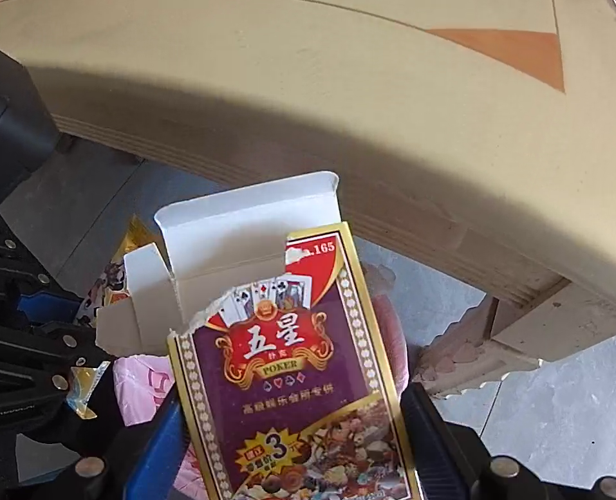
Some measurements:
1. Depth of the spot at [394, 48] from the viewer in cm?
That's 21.5 cm.
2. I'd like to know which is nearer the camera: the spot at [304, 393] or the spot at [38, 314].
The spot at [304, 393] sits closer.
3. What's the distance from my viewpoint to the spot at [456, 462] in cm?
Its depth is about 7.3 cm.
